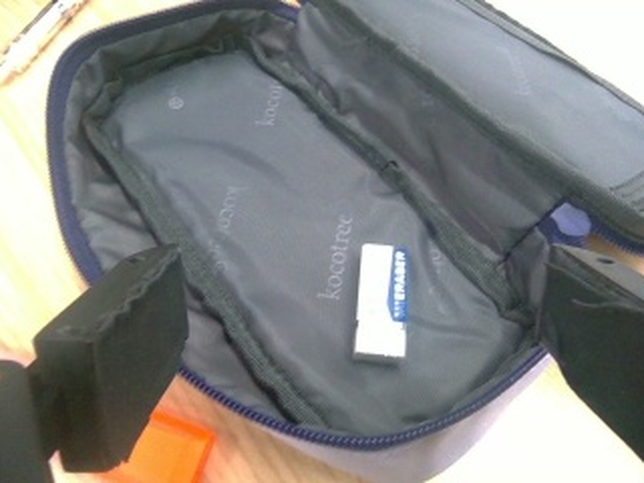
The depth of point [256, 180] is 19.3 cm.
The depth of the eraser at [381, 300] is 15.8 cm.
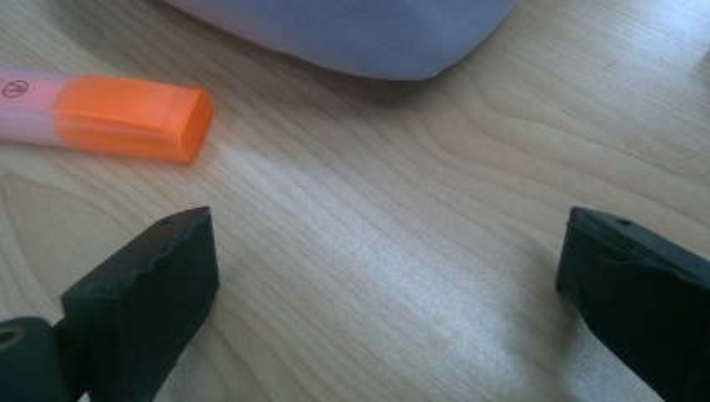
The depth of the highlighter at [126, 114] is 10.6 cm.
The depth of point [183, 128] is 10.7 cm.
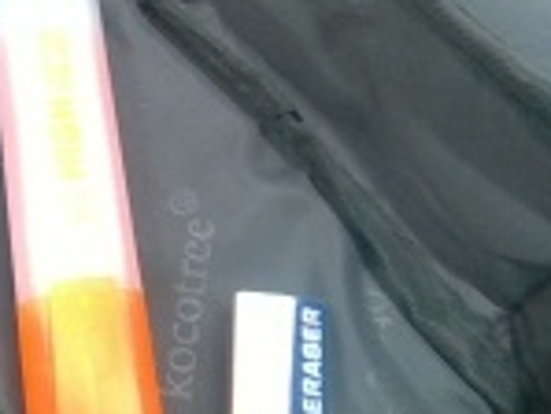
The depth of the open pencil case at [508, 31] is 17.1 cm.
The depth of the small eraser at [279, 408] is 15.5 cm.
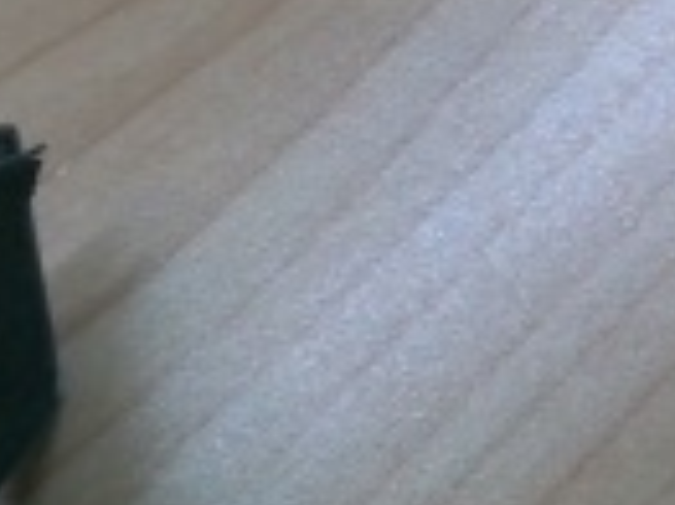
The depth of point [559, 141] is 10.2 cm.
The depth of point [110, 74] is 11.1 cm.
